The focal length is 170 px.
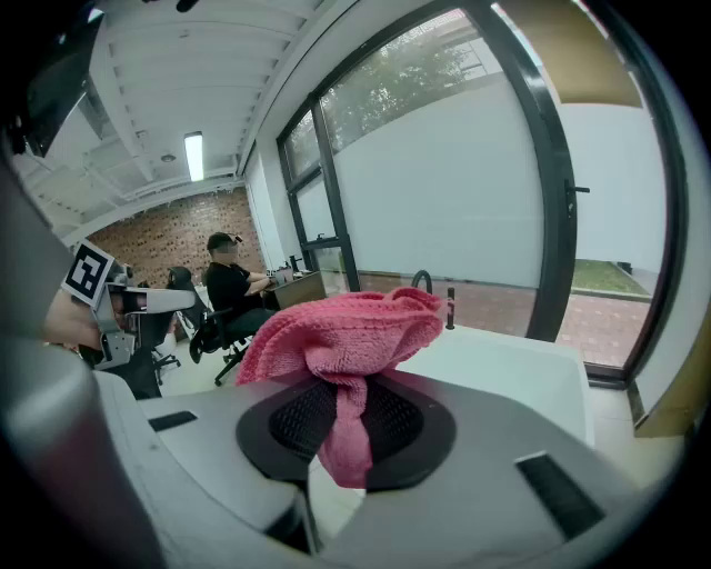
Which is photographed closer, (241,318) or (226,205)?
(241,318)

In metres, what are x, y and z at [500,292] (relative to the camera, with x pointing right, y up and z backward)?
(0.788, -0.044, -0.737)

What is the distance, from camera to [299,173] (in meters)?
1.65

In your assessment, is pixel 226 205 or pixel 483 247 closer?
pixel 483 247

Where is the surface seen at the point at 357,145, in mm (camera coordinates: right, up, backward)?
(15, 1030, -1020)

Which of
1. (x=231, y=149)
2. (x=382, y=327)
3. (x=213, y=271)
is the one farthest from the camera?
(x=231, y=149)

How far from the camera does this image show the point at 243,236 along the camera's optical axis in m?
2.49

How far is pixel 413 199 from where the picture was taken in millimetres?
911

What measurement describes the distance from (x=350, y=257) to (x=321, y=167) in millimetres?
869

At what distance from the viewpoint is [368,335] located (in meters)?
0.08

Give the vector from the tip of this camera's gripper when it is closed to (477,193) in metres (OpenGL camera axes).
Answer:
(0.612, 0.504, -0.553)

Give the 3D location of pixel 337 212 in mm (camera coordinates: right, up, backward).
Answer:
(-155, 620, -1367)

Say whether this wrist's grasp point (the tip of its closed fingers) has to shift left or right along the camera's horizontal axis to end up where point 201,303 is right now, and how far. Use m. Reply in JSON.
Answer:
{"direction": "left", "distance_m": 1.300}

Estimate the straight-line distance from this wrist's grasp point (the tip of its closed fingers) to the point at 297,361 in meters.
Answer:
0.03

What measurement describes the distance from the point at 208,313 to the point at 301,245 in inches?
52.60

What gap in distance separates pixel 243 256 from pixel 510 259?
129.84 inches

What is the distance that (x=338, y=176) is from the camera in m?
1.26

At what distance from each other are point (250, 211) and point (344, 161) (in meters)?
2.18

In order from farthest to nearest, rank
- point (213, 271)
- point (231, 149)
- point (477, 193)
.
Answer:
point (231, 149) > point (213, 271) > point (477, 193)

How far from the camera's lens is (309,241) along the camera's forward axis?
6.297 ft

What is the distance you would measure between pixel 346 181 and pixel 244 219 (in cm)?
219.5

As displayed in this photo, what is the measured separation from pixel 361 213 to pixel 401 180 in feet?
1.35

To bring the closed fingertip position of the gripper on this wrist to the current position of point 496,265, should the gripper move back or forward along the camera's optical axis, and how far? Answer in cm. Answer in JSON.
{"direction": "forward", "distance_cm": 60.0}

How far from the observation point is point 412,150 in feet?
2.59

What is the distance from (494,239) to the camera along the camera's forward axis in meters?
0.67

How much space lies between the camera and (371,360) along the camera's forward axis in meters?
0.08

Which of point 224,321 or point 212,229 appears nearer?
point 224,321
